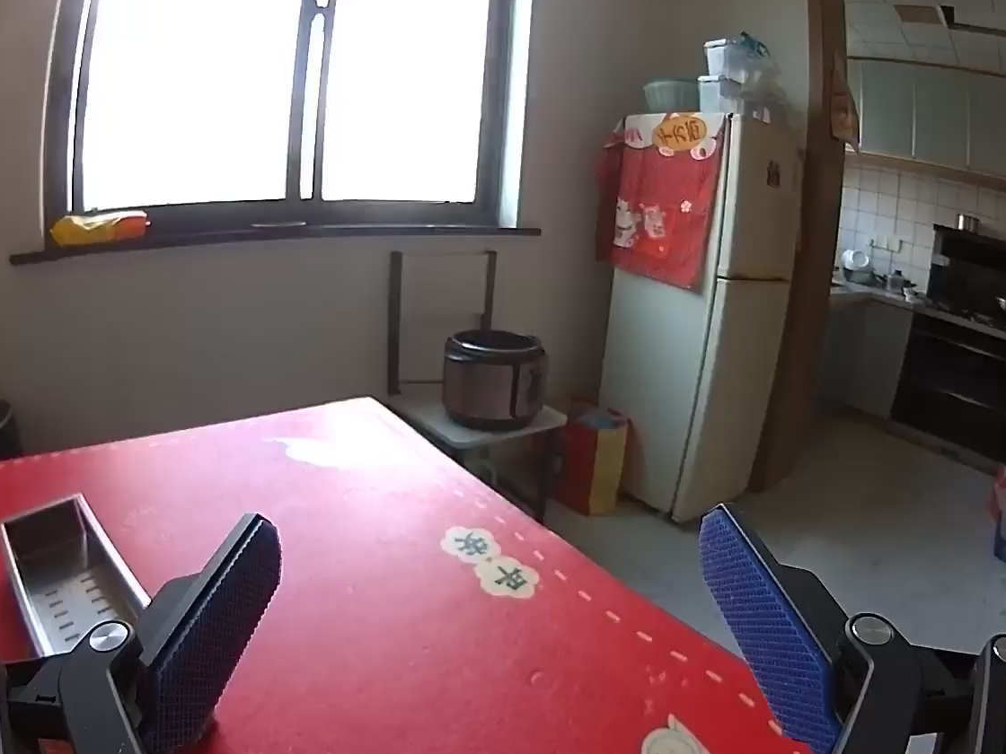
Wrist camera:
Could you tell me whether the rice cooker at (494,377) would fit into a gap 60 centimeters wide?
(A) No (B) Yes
(B)
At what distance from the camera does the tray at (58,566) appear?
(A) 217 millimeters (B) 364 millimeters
(B)
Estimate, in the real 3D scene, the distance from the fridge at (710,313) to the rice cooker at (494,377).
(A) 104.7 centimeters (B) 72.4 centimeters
(B)
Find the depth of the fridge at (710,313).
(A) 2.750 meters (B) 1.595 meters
(B)
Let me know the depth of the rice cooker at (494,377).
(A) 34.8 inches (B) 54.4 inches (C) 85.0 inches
(B)
